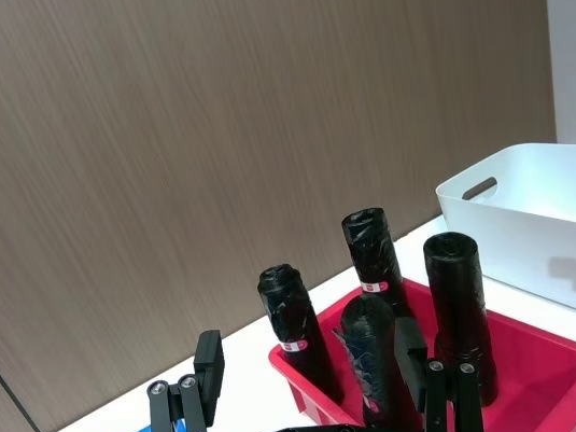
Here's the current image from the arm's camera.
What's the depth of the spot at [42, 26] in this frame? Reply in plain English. The photo places the spot at [42, 26] at a depth of 43.7cm.
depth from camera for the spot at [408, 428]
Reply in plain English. Measured from the camera, the spot at [408, 428] is 31.5cm away.
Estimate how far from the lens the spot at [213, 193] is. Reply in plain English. The range from the camera to the spot at [213, 193] is 55.8cm.
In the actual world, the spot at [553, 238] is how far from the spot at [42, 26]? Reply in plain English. The estimated distance from the spot at [42, 26] to the spot at [553, 238] is 57.7cm.
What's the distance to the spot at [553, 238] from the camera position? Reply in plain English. The spot at [553, 238] is at a depth of 43.2cm.
